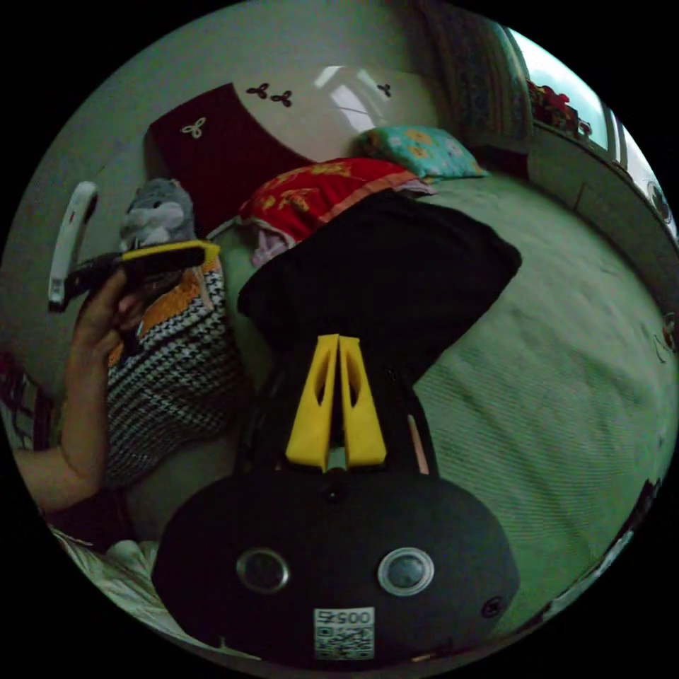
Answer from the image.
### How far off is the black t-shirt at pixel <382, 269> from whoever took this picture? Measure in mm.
approximately 283 mm

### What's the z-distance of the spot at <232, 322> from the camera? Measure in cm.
approximately 45.1 cm

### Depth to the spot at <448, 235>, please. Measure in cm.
approximately 28.0 cm

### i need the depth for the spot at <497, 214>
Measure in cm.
approximately 46.4 cm

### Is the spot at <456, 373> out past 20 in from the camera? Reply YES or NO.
NO

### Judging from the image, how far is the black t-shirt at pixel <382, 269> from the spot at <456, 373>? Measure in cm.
approximately 18.9 cm

